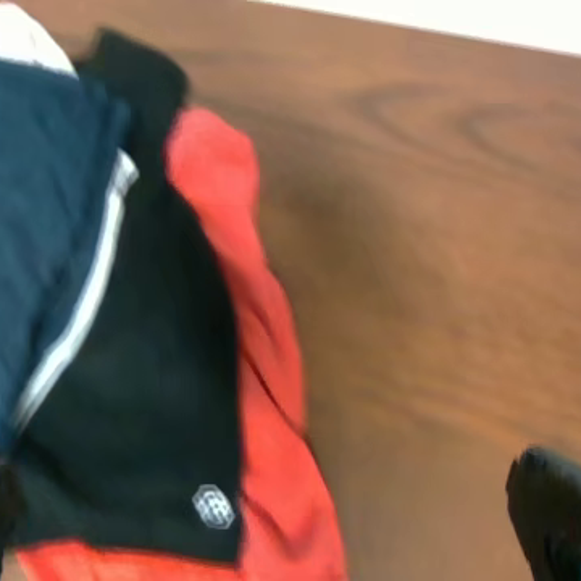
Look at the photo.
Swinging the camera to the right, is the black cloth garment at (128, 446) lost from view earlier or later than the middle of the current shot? earlier
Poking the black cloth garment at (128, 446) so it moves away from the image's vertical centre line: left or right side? right
